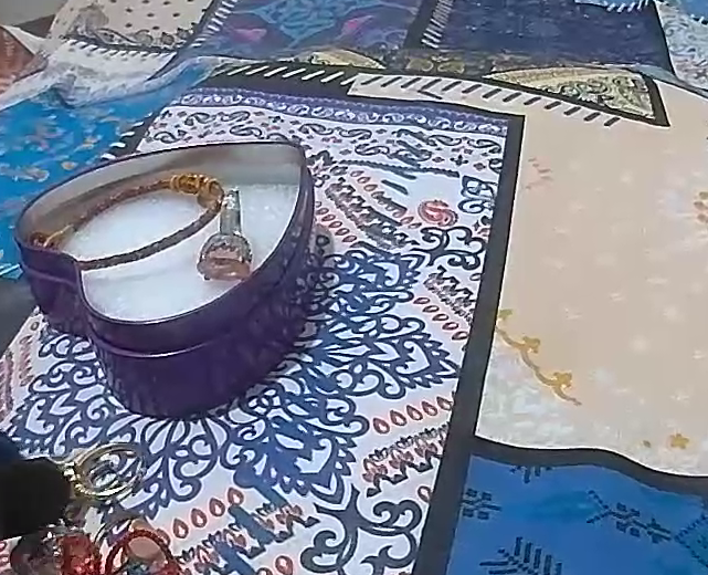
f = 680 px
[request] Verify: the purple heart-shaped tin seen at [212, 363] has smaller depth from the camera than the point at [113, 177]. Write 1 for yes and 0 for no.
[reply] 1
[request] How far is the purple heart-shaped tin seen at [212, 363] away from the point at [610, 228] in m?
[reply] About 0.160 m.
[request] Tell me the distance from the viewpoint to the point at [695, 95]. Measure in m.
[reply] 0.366 m.
